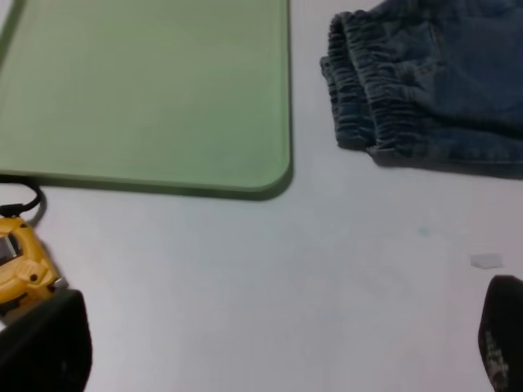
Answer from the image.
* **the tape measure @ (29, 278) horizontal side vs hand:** Left
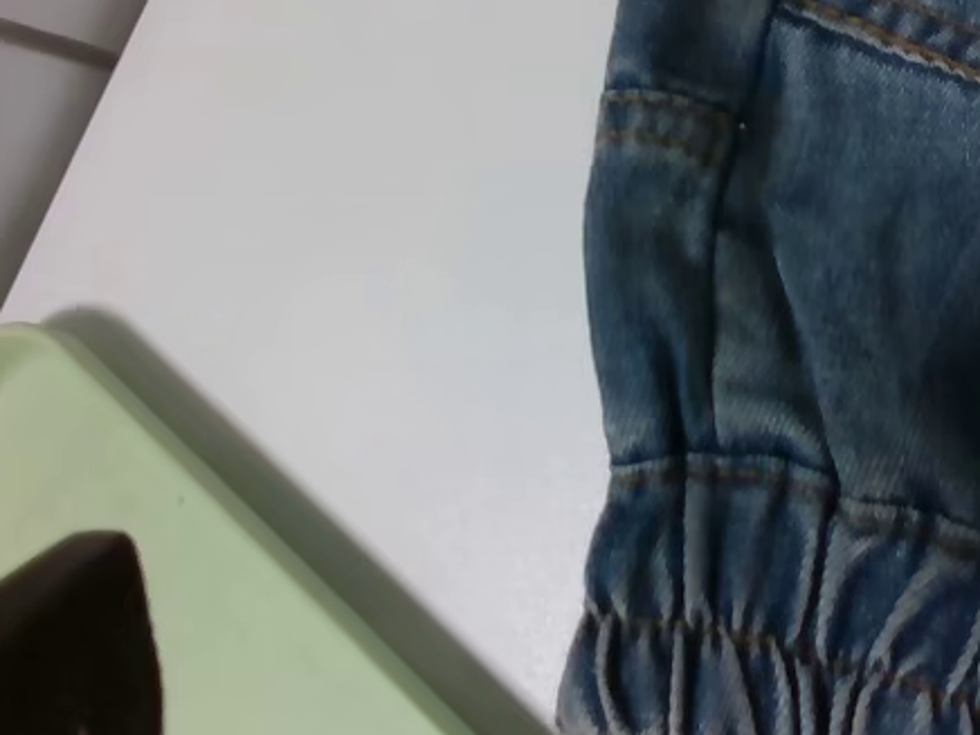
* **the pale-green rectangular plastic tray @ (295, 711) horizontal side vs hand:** Left
